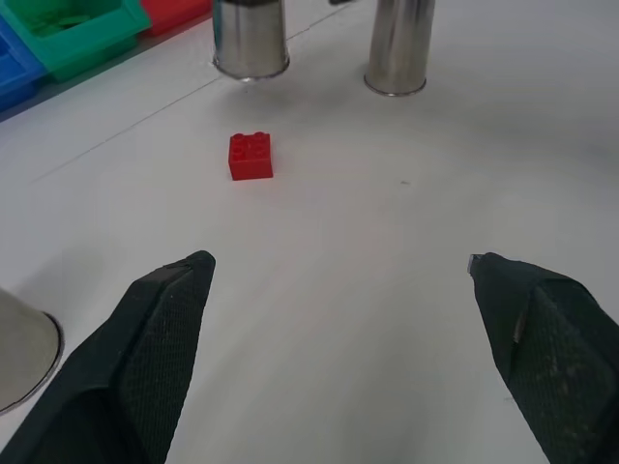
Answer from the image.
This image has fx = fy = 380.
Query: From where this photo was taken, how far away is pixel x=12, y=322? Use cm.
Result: ~18.7 cm
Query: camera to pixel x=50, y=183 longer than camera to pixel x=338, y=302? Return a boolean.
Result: True
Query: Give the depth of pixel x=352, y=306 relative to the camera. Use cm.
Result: ~22.5 cm
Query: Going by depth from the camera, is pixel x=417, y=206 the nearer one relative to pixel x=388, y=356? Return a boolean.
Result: False
